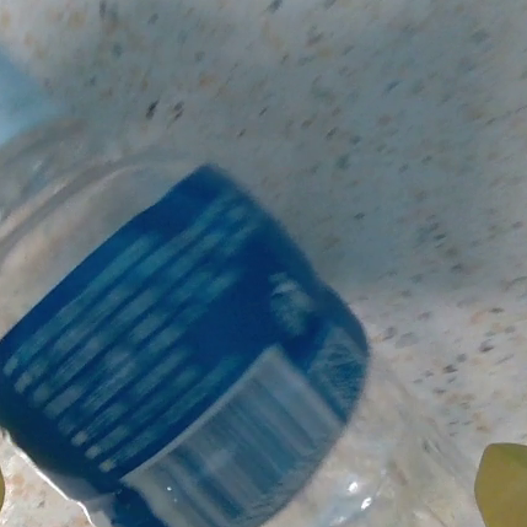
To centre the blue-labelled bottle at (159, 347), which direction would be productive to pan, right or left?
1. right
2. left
2.
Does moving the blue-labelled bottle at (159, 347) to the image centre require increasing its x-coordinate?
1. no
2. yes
2.
